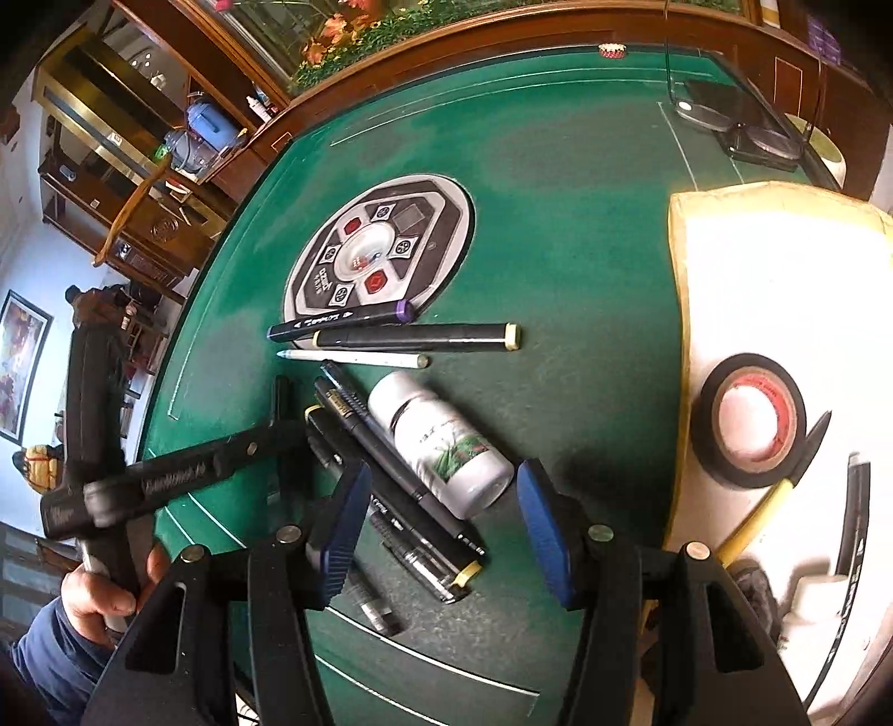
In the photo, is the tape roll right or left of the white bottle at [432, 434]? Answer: right
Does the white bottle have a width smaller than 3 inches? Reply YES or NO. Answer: YES
